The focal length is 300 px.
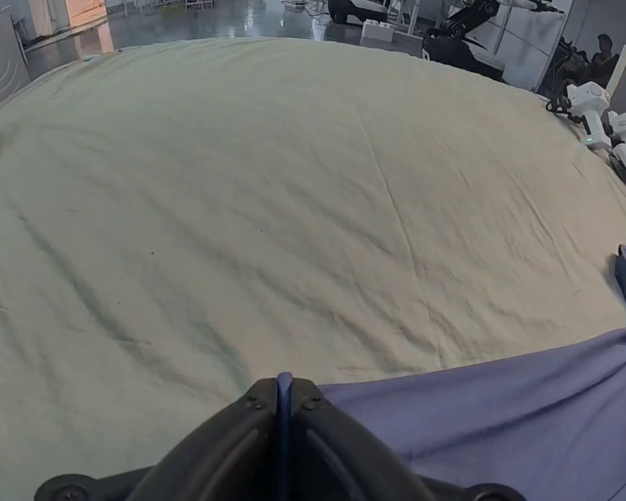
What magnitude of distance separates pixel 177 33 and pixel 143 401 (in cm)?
372.3

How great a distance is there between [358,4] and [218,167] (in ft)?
11.973

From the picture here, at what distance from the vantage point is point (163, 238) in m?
0.221

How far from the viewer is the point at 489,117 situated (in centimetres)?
47.8

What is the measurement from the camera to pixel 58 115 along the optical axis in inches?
13.62

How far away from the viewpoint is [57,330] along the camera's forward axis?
0.160 meters

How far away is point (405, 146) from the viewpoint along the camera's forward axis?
34.9cm

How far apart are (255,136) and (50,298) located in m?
0.267

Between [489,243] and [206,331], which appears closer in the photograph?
[206,331]

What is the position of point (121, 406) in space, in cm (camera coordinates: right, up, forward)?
(-11.7, -9.7, 14.2)

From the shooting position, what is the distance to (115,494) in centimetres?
4.0

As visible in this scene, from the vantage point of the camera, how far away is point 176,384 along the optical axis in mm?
157

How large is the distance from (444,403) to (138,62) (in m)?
0.767

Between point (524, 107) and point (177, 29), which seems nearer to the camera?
point (524, 107)

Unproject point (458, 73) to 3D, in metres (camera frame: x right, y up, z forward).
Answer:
(0.397, 0.470, 0.649)

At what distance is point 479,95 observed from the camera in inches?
22.11

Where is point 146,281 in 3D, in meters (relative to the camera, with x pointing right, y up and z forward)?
(-0.123, -0.023, 0.196)

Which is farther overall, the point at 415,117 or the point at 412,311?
the point at 415,117

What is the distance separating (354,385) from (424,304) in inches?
3.34

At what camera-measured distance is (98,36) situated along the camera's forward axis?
2.747 metres

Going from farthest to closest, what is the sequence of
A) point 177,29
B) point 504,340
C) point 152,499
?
point 177,29 → point 504,340 → point 152,499

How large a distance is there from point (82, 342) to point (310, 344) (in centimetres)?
16.2

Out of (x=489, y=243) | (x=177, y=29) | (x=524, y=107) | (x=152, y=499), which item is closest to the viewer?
(x=152, y=499)
